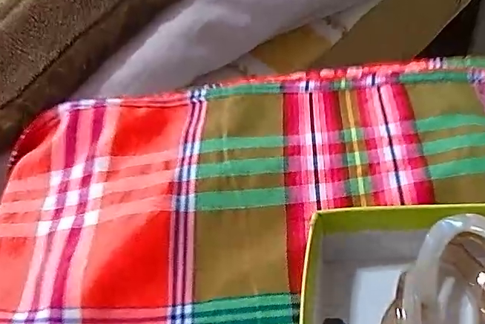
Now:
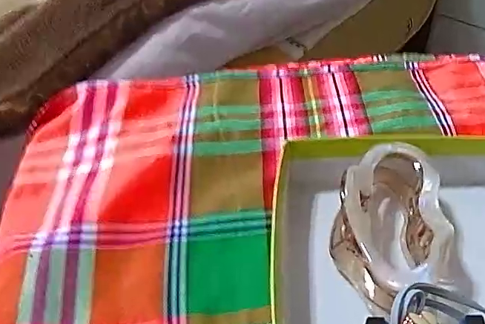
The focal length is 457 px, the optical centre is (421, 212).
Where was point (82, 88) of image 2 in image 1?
[64, 109]
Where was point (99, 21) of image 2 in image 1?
[98, 11]
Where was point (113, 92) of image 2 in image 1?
[100, 115]
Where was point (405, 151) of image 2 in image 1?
[479, 228]
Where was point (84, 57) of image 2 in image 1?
[80, 56]
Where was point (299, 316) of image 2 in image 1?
out of view
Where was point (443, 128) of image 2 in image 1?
out of view
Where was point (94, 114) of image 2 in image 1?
[78, 145]
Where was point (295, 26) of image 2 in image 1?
[331, 5]
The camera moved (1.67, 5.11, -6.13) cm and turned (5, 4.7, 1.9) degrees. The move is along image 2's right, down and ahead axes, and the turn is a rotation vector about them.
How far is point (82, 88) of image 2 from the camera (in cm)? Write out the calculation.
Match in image 1: (64, 109)
Lens distortion: too large to triangulate
Depth ≈ 24.0 cm
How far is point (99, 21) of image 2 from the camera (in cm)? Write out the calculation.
Match in image 1: (98, 11)
Lens distortion: too large to triangulate
Depth ≈ 33.0 cm
